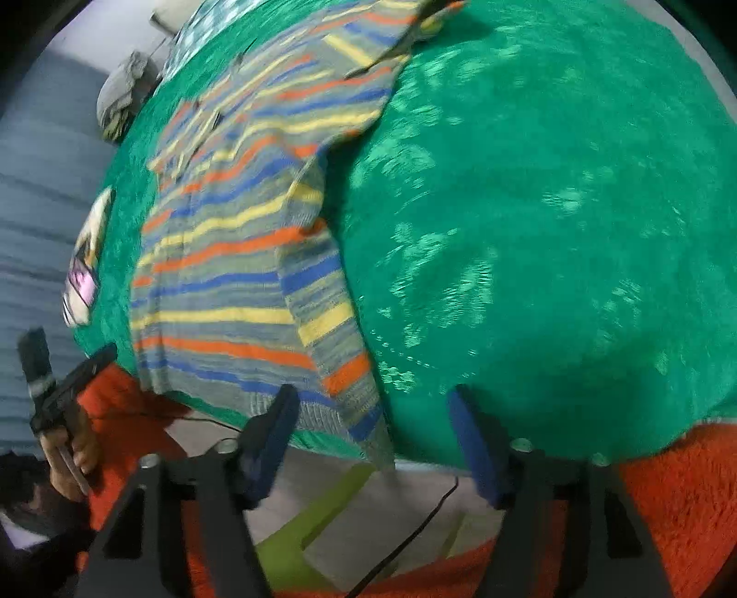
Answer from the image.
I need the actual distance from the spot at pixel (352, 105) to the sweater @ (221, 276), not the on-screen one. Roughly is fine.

approximately 0.17 m

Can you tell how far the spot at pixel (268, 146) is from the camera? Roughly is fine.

approximately 0.20 m

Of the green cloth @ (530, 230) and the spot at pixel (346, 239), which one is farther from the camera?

the spot at pixel (346, 239)

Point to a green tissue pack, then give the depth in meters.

no green tissue pack in this image

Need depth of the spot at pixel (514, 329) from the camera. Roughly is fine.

approximately 0.12 m

